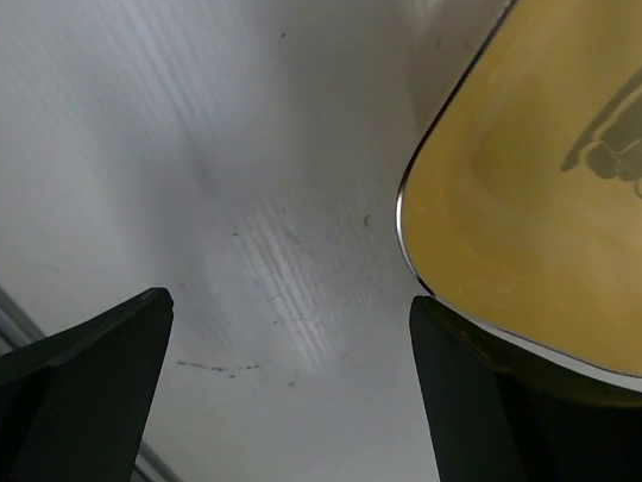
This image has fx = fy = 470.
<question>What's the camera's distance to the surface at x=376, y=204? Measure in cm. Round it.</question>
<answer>16 cm</answer>
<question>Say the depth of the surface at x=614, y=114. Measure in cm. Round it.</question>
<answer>14 cm</answer>
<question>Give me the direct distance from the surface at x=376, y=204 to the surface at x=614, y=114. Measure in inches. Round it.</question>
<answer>3 in</answer>
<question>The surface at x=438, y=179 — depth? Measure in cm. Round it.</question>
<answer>15 cm</answer>
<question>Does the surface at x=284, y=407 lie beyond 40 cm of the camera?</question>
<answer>No</answer>
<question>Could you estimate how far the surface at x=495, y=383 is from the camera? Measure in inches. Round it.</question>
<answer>3 in</answer>
